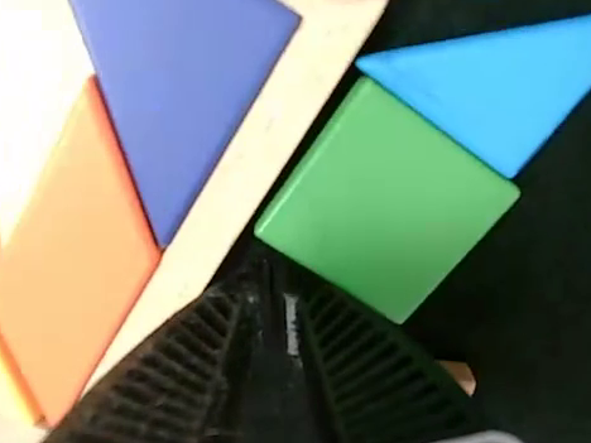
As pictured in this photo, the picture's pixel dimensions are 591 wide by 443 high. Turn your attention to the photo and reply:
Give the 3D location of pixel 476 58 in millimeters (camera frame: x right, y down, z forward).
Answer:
(32, -28, 98)

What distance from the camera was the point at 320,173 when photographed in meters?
0.11

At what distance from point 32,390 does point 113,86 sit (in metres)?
0.07

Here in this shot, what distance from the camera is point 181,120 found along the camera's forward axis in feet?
0.34

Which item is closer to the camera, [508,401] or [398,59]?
[398,59]

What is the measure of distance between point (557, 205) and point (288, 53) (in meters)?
0.06

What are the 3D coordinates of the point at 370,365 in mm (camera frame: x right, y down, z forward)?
(13, 24, 98)

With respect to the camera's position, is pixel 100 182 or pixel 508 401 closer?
pixel 100 182

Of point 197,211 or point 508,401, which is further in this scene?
point 508,401

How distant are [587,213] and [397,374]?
2.09 inches

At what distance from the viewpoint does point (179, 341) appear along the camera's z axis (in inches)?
4.09

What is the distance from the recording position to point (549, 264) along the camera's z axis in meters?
0.12

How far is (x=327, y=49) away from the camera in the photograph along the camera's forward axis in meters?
0.10

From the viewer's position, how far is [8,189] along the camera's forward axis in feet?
0.37

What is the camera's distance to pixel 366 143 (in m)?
0.11

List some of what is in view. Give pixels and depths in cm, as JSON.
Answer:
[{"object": "green square", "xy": [388, 200], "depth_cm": 11.0}, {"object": "light blue triangle", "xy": [508, 80], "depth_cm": 9.9}]

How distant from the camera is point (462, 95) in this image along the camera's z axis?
0.332 ft
